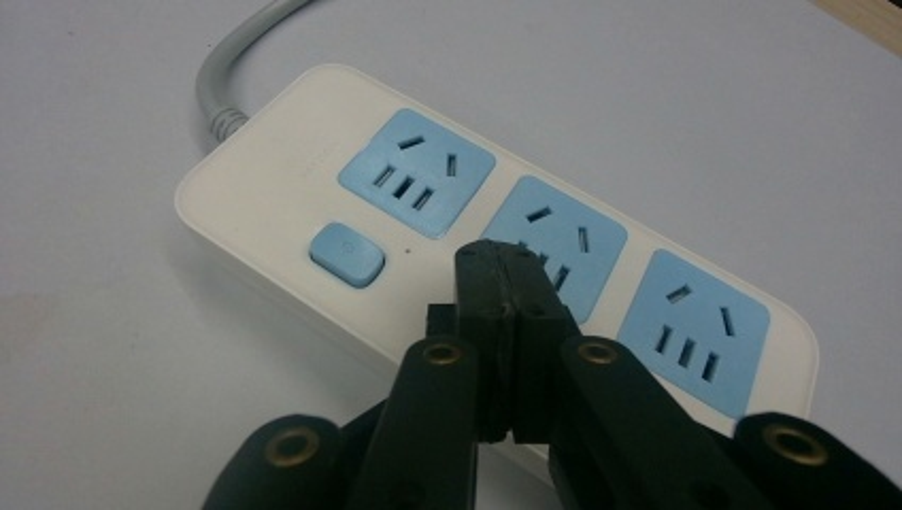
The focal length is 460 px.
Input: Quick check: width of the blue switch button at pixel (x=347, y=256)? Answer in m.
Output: Approximately 0.012m
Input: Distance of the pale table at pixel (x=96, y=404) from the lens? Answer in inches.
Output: Approximately 4.7in
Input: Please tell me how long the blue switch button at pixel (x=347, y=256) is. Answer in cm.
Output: Approximately 1.8cm
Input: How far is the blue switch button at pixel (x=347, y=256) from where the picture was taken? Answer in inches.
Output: Approximately 4.5in
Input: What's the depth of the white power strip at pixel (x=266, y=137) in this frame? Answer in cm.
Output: Approximately 13.0cm
